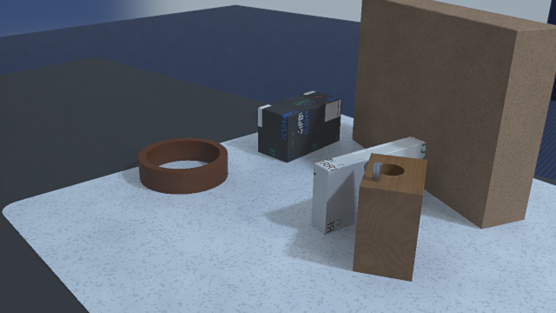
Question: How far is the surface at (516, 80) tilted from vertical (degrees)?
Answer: 0

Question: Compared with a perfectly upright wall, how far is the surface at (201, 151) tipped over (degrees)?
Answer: 0

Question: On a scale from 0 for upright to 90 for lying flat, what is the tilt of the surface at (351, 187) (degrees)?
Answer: 0

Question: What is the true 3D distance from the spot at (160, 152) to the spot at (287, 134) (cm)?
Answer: 14

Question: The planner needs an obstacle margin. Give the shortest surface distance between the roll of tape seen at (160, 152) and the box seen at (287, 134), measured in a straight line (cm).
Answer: 5

